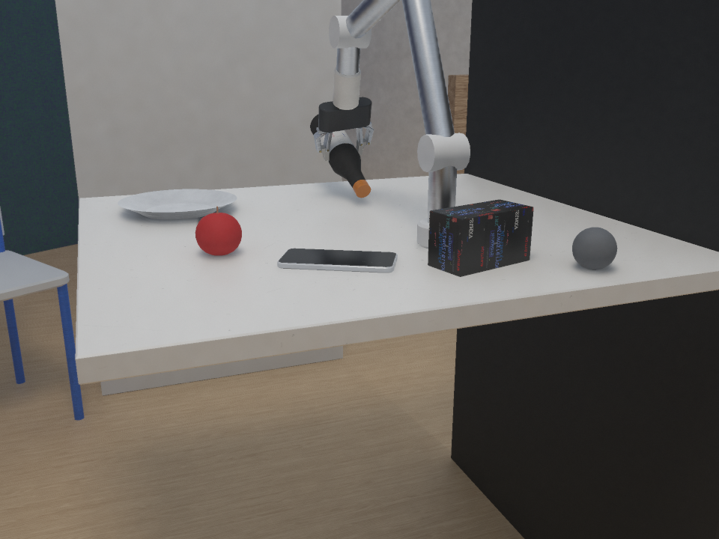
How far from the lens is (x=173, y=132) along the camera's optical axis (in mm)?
2112

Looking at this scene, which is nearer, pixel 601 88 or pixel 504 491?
pixel 601 88

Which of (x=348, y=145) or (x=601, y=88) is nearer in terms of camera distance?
(x=601, y=88)

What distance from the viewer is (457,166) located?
100.2 centimetres

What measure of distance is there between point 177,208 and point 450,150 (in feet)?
1.79

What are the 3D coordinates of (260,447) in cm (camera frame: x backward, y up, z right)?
(-197.2, -50.4, -28.1)

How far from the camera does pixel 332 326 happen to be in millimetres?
746

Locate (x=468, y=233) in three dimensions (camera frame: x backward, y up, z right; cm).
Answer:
(-88.5, 4.5, 13.8)

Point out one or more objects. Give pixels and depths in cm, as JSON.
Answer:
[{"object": "box", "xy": [479, 236], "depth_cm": 89.8}, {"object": "plate", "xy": [177, 203], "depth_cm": 131.6}]

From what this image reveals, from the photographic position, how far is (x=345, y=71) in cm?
122.5

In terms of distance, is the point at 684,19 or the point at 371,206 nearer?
the point at 684,19

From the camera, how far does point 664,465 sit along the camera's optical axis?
1.16 meters

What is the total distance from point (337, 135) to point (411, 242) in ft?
1.33

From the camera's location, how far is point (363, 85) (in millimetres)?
5258

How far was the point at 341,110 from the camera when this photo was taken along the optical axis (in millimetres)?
1280

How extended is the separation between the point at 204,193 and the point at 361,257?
1.655ft

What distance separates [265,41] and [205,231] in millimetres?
1346

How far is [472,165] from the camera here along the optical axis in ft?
5.41
